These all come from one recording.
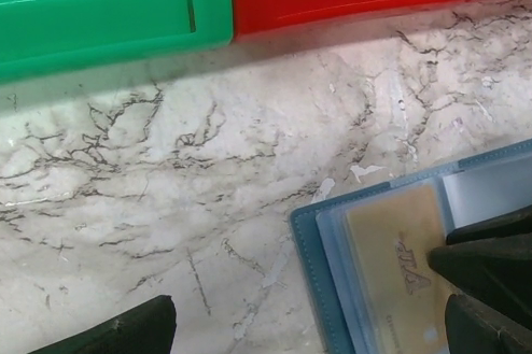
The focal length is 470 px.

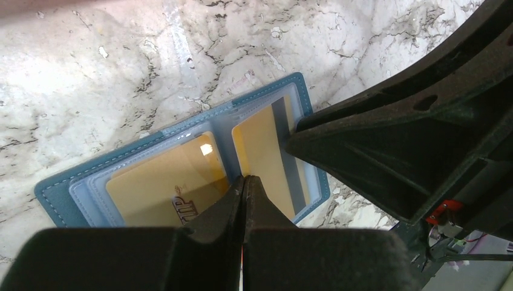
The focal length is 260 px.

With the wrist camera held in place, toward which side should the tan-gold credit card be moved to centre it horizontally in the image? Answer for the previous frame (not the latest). left
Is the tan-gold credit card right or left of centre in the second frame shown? left
